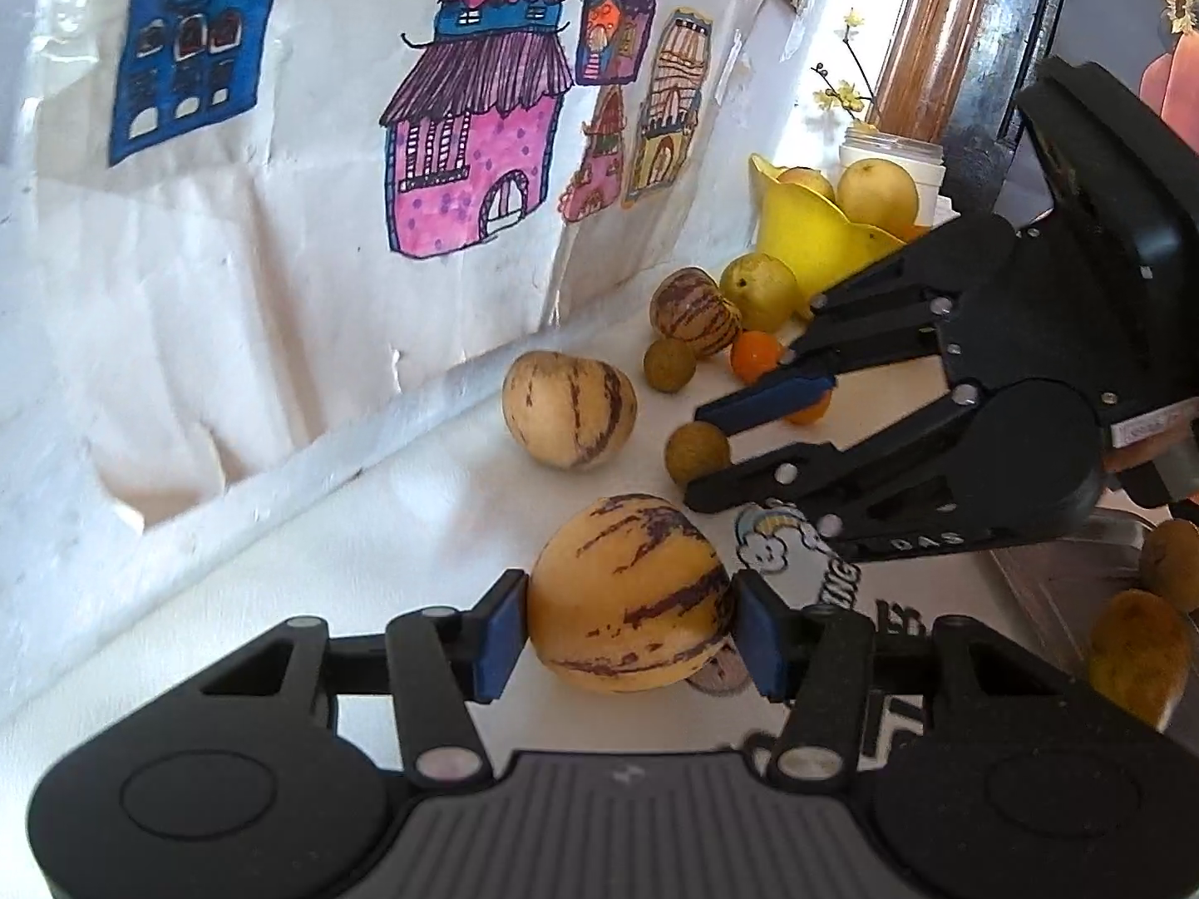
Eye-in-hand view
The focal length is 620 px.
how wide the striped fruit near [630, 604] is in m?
around 0.047 m
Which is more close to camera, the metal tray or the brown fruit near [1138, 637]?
the brown fruit
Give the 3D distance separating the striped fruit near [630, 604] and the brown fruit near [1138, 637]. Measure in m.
around 0.208 m
